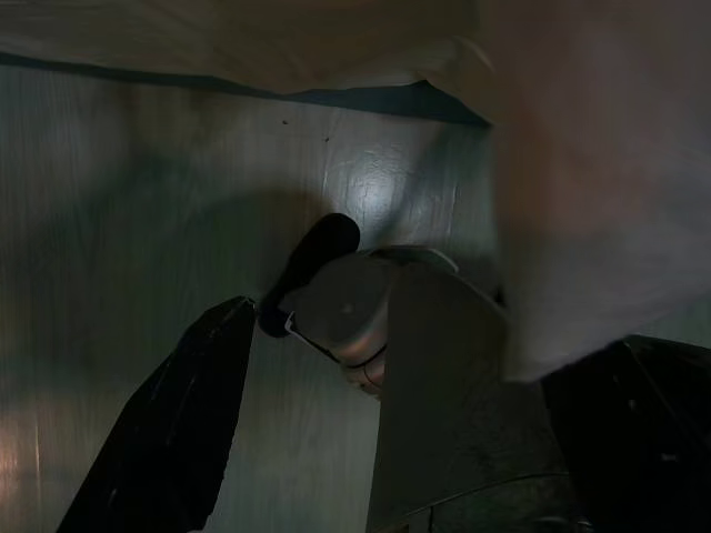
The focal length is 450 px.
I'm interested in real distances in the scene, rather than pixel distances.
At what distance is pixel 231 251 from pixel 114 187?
0.161 metres

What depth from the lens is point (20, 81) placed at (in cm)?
52.4

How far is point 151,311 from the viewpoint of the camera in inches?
23.23

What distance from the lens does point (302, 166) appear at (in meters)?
0.578

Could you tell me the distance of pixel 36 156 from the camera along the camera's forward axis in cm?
54.5

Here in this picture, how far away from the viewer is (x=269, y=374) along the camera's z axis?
0.626 metres

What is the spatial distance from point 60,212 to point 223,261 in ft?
0.673

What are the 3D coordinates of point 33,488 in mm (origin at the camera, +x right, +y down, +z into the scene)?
(-437, 299, 606)

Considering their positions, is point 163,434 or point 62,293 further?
point 62,293

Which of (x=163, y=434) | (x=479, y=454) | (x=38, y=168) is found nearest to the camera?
(x=163, y=434)

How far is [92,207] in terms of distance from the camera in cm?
55.9

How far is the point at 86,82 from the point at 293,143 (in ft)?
0.829

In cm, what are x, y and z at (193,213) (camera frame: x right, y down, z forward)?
(-21.0, -6.6, 57.5)

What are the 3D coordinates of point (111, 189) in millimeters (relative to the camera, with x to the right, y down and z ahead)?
(-307, -95, 560)

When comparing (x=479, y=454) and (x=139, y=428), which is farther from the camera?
(x=479, y=454)

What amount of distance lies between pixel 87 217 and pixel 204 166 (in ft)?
0.521

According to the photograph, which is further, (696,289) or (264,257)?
(264,257)

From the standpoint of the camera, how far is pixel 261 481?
651 mm

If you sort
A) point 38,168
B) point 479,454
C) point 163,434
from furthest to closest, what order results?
1. point 38,168
2. point 479,454
3. point 163,434

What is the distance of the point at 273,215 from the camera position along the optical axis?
22.98 inches

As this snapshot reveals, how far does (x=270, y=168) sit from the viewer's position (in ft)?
1.886

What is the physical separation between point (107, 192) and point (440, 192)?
42.5cm

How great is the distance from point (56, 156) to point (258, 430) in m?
0.440
